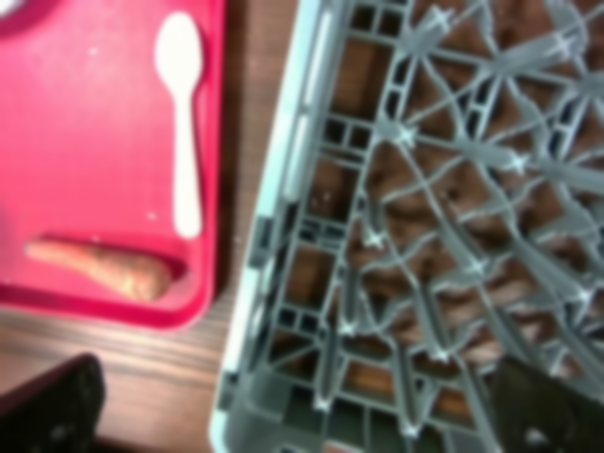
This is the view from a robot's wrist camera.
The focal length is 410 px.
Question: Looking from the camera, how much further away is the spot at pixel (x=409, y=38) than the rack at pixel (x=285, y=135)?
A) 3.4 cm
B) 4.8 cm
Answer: B)

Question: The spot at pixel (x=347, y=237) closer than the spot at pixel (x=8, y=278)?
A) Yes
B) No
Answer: A)

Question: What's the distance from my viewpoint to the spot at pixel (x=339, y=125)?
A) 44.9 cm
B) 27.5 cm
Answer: B)

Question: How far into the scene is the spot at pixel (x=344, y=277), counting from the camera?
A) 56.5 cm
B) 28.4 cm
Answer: B)

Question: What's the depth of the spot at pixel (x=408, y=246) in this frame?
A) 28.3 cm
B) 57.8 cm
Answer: A)

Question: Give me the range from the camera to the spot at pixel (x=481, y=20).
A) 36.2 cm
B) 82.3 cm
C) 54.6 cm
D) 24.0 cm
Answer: D)

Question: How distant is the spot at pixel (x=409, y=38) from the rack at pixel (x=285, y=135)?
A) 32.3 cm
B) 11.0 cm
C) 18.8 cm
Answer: B)

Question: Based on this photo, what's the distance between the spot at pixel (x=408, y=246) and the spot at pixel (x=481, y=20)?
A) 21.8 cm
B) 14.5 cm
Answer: B)

